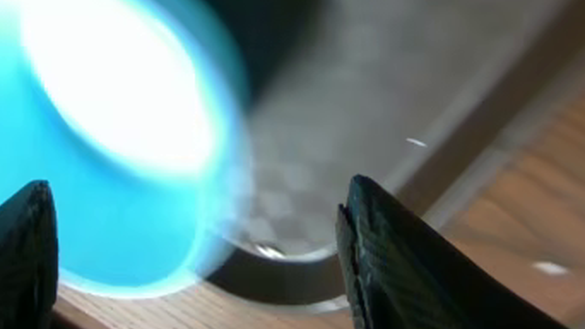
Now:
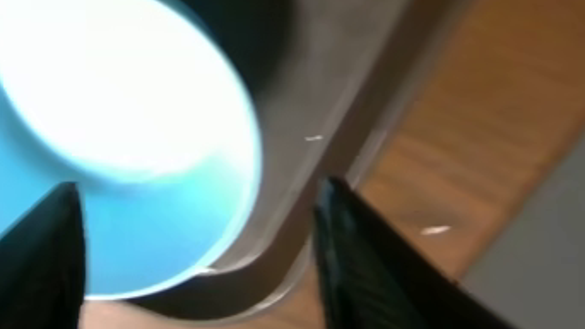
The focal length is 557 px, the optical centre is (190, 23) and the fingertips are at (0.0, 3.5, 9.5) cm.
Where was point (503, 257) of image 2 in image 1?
out of view
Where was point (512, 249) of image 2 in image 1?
out of view
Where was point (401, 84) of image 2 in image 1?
[536, 101]
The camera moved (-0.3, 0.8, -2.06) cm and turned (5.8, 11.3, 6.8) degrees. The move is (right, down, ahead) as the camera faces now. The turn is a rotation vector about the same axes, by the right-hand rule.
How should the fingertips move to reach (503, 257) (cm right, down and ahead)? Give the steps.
In image 1: out of view, so can't triangulate
Estimated depth ≈ 21.9 cm
Right of the camera ≈ 12.5 cm
Down from the camera ≈ 9.3 cm
Offset = (right, down, depth) − fingertips = (12.5, 9.3, 21.9) − (0.0, 3.5, 9.5) = (12.5, 5.8, 12.4) cm
Would closing now pinch that exact spot? no
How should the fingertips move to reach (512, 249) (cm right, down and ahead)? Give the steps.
In image 1: out of view, so can't triangulate
Estimated depth ≈ 21.8 cm
Right of the camera ≈ 12.8 cm
Down from the camera ≈ 9.0 cm
Offset = (right, down, depth) − fingertips = (12.8, 9.0, 21.8) − (0.0, 3.5, 9.5) = (12.8, 5.5, 12.3) cm
Would closing now pinch that exact spot? no
